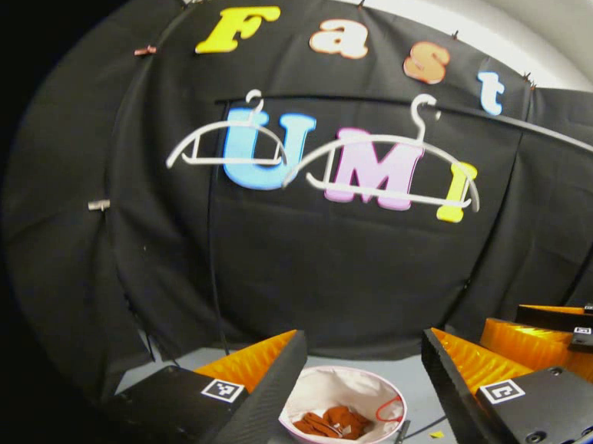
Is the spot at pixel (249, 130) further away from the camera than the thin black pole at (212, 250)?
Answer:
Yes
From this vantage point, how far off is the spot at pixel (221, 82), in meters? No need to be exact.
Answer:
0.77 m or so.
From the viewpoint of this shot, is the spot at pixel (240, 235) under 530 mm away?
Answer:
No
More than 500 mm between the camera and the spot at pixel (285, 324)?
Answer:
Yes
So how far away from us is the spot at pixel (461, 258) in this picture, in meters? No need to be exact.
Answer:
It's about 0.88 m away.
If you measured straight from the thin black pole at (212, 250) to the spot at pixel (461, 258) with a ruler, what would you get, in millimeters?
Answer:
About 984 mm, straight-line.
